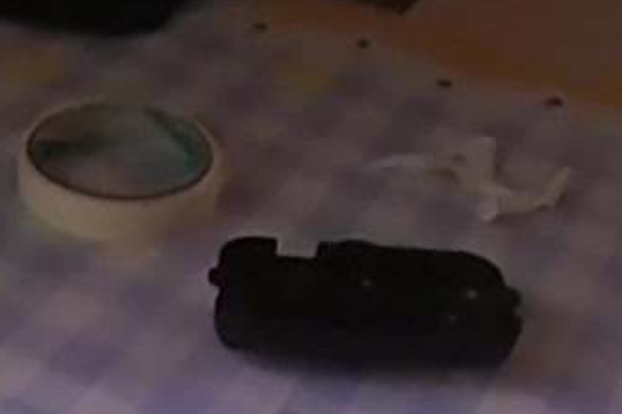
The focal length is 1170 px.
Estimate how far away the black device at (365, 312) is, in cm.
44.8
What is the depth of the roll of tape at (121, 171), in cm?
51.3
